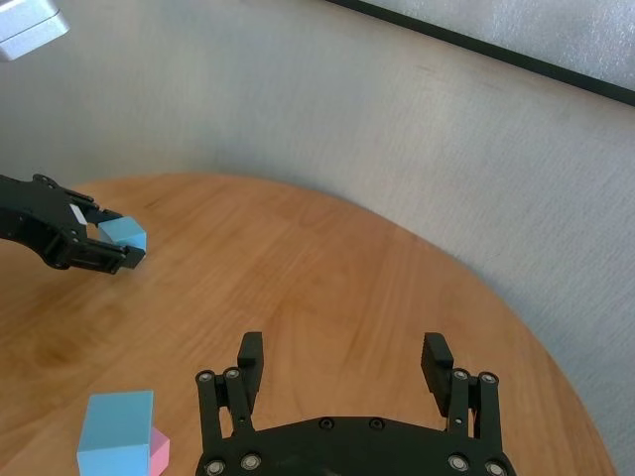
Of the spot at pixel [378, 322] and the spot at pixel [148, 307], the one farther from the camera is the spot at pixel [378, 322].
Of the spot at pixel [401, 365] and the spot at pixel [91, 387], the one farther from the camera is the spot at pixel [401, 365].
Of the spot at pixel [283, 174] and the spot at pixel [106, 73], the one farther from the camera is the spot at pixel [106, 73].
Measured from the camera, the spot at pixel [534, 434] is 319 mm away.
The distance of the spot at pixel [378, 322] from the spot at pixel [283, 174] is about 346 mm.
